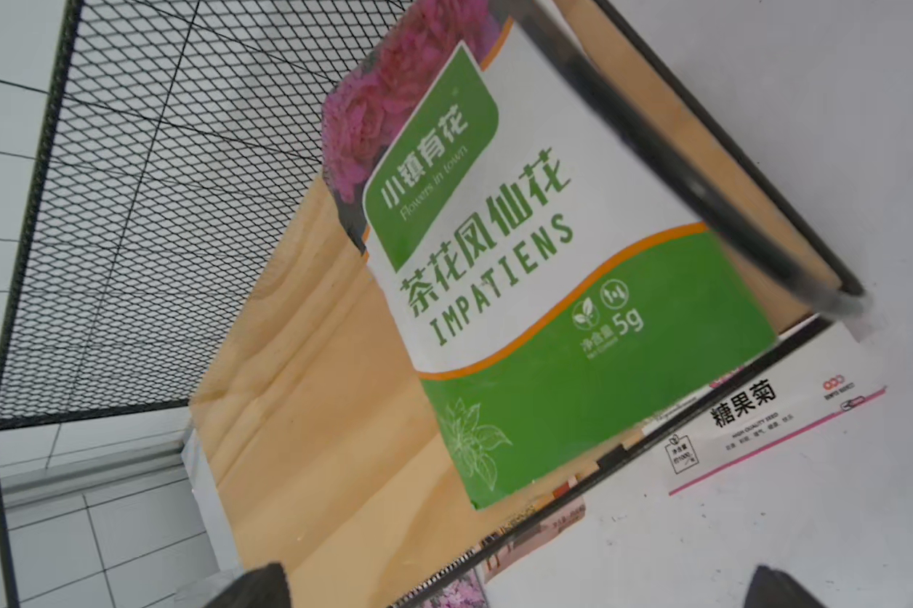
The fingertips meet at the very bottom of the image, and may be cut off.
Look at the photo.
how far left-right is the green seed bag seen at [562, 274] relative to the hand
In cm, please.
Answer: right 1.1
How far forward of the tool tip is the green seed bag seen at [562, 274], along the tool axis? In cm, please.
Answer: 6.6
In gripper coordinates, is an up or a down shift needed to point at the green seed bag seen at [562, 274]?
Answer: up
